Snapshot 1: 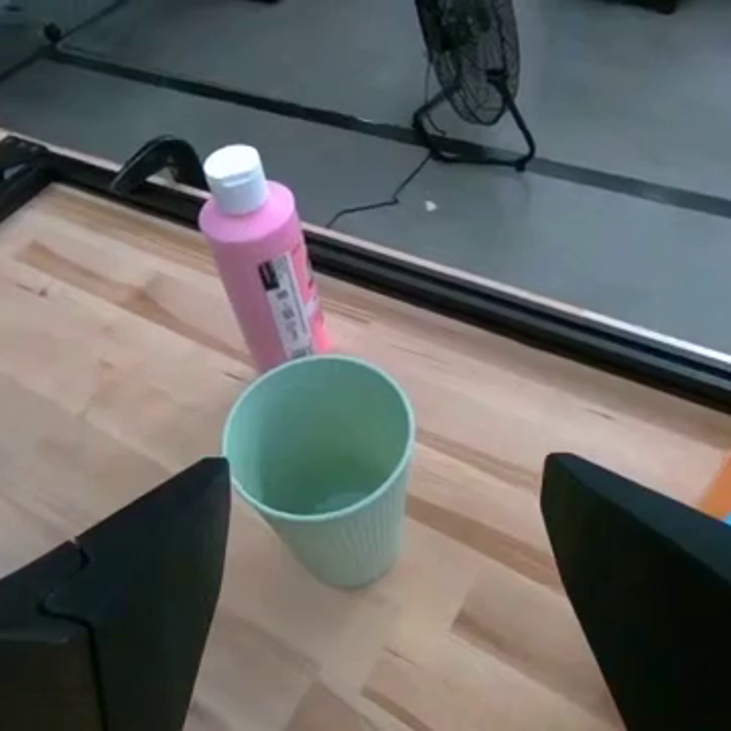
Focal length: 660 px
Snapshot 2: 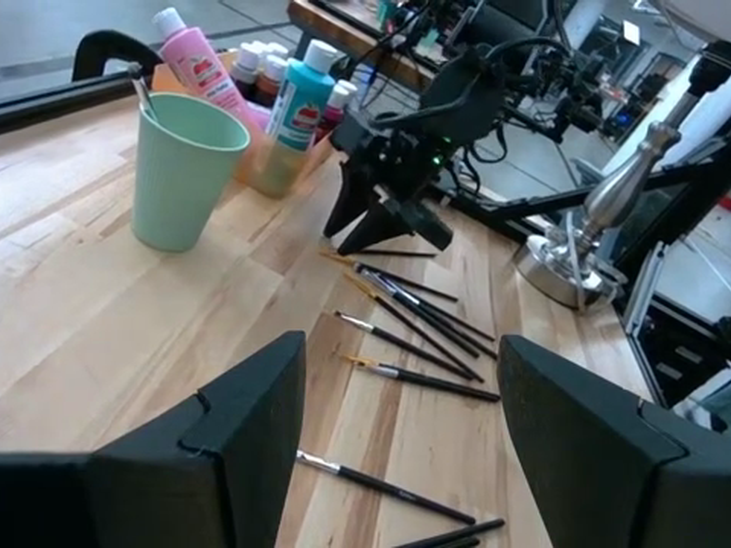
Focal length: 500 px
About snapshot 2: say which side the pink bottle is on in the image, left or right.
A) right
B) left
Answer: B)
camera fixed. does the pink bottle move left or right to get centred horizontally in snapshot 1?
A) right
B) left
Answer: A)
